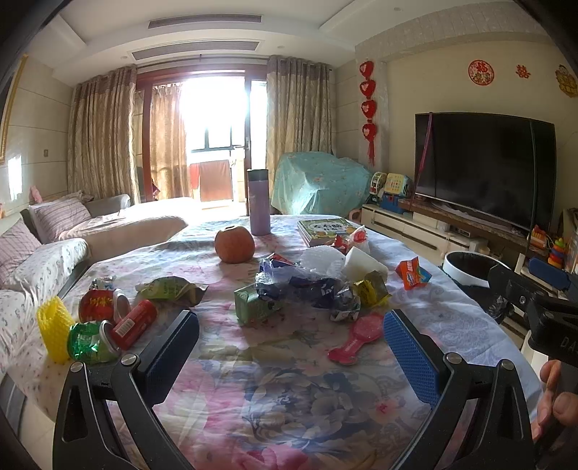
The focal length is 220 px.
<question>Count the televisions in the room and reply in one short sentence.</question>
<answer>There is one television in the room.</answer>
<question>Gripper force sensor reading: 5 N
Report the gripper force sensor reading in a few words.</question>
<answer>It reads 5 N.</answer>
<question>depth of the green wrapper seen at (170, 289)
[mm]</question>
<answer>319</answer>
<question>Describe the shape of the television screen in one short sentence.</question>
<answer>The television screen is rectangular.</answer>
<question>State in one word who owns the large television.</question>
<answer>Unknown</answer>
